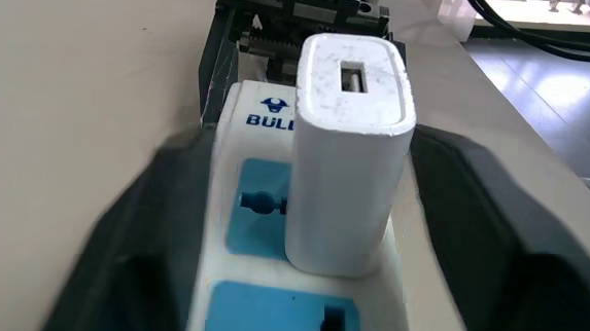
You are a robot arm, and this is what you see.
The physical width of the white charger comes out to 0.9 inches.
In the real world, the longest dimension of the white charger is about 2.4 inches.
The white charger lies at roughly 3.0 inches from the camera.
